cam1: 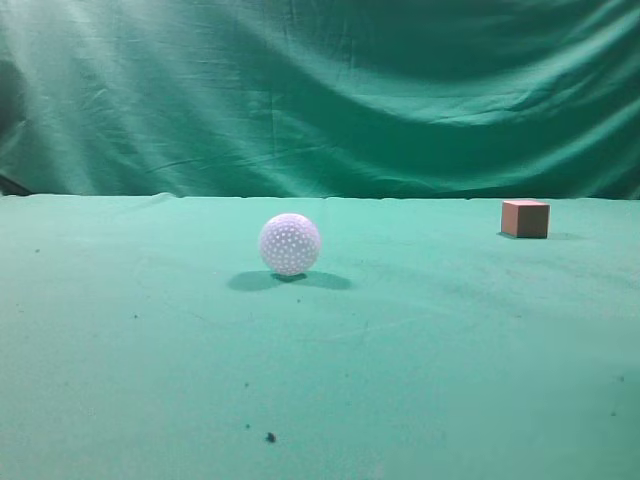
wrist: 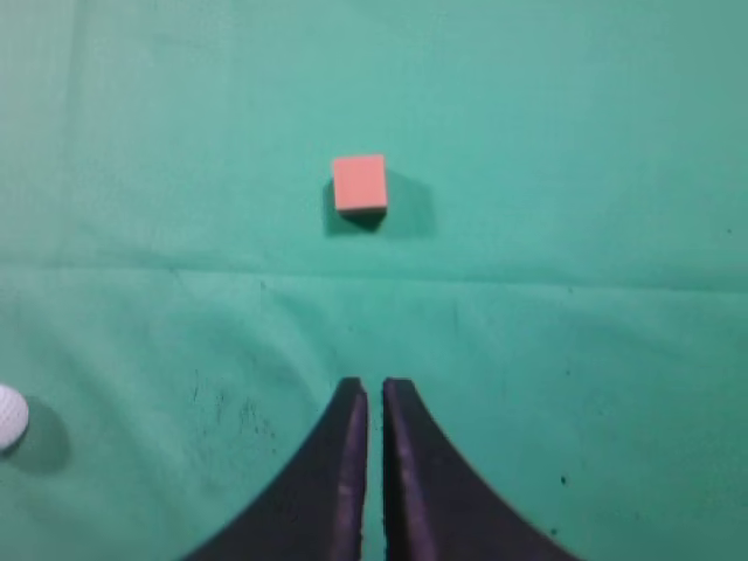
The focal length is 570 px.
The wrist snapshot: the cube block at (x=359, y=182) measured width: 3.0 centimetres
